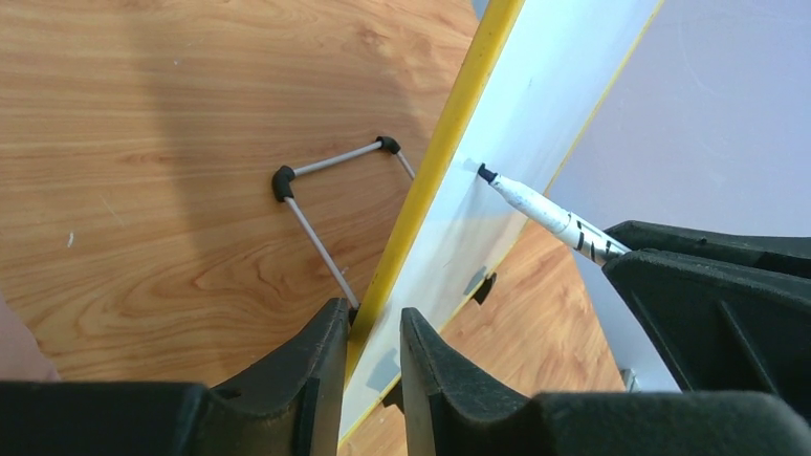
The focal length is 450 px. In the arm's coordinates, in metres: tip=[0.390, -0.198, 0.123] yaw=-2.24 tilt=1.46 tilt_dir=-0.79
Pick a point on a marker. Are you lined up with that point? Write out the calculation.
Marker: at (571, 230)
Spot straight below the gripper: (372, 312)
Error right in the image ≈ 0.036 m
Error up in the image ≈ 0.024 m
Image right, in the arm's axes = (cos(yaw), sin(yaw)) = (cos(-2.24), sin(-2.24)) = (-0.620, -0.784)
Image up, in the arm's axes = (-sin(yaw), cos(yaw)) = (0.784, -0.620)
Move = error right × image right + error up × image up = 0.036 × (-0.620, -0.784) + 0.024 × (0.784, -0.620) = (-0.004, -0.043) m
New position = tip + move = (0.390, -0.198) + (-0.004, -0.043) = (0.386, -0.241) m
Length of the move = √((-0.004)² + (-0.043)²) = 0.043 m
Lined up (within 0.02 m)? 0.043 ≥ 0.02, so no
